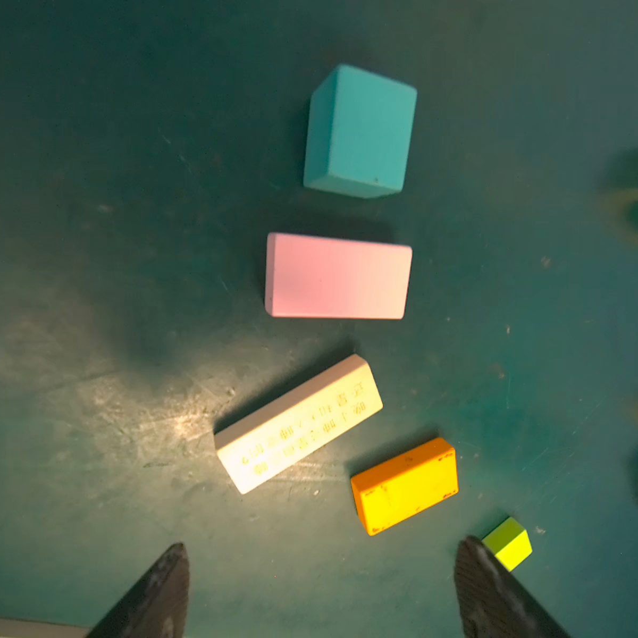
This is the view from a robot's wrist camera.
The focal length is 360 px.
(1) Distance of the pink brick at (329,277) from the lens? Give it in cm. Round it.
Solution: about 14 cm
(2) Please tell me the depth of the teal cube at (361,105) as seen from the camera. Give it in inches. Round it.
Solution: about 5 in
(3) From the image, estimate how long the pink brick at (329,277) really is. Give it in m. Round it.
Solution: about 0.06 m
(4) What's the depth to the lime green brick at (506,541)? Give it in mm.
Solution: about 238 mm
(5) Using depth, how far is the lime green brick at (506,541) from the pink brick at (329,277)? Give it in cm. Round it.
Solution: about 21 cm
